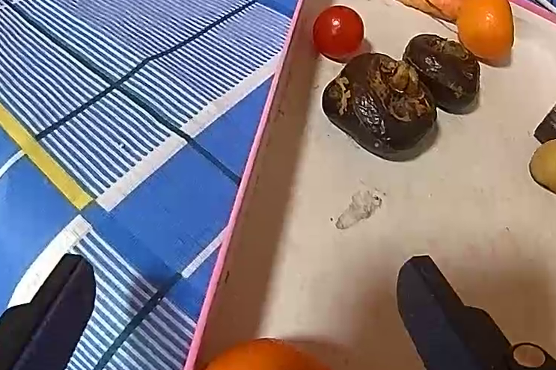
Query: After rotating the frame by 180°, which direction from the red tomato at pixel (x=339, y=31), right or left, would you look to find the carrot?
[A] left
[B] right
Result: A
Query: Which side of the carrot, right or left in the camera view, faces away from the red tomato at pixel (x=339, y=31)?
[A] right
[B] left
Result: A
